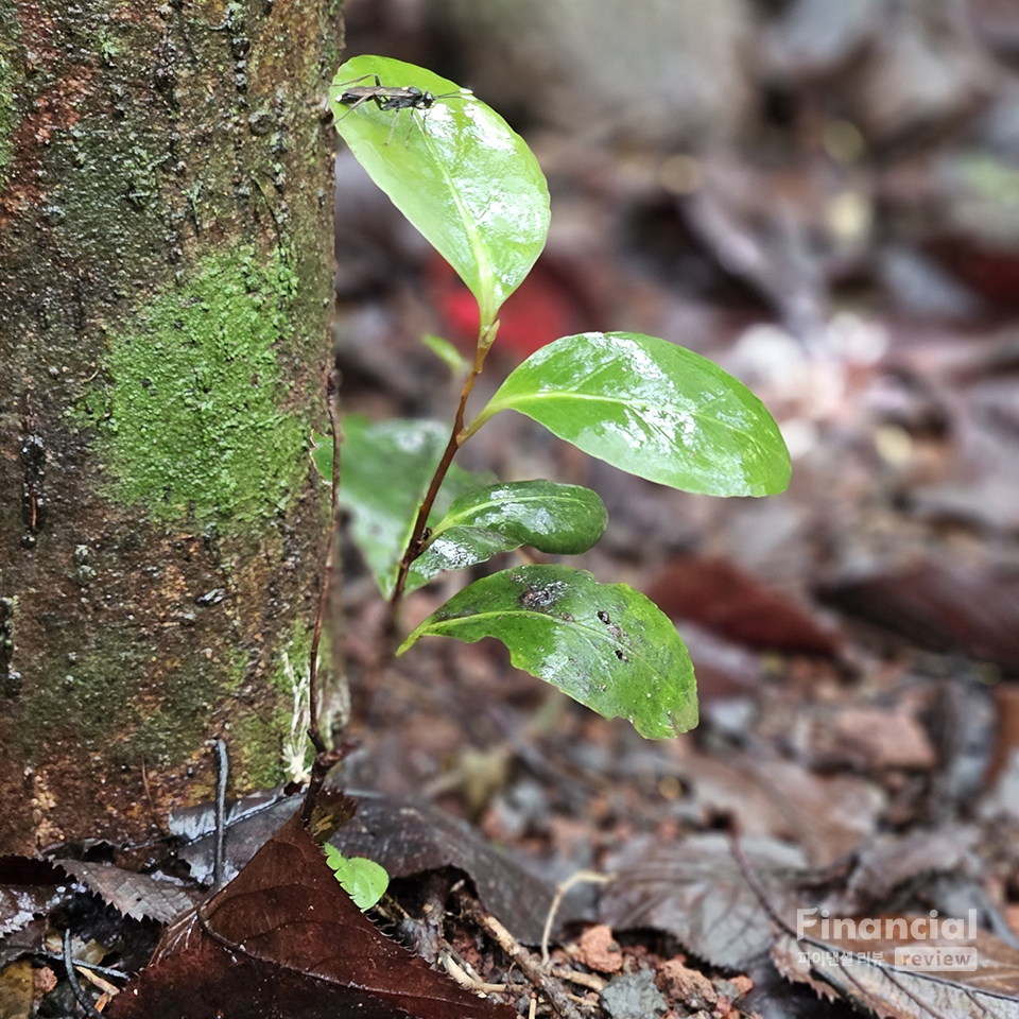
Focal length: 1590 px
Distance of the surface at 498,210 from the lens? About 35.0 centimeters.
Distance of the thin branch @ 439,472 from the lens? About 35.2 centimeters.
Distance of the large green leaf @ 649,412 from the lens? About 34.2 centimeters.
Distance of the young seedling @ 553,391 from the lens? About 34.6 centimeters.
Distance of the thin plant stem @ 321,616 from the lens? About 36.0 centimeters.
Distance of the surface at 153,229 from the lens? About 34.0 centimeters.
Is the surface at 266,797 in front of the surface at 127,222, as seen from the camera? No.
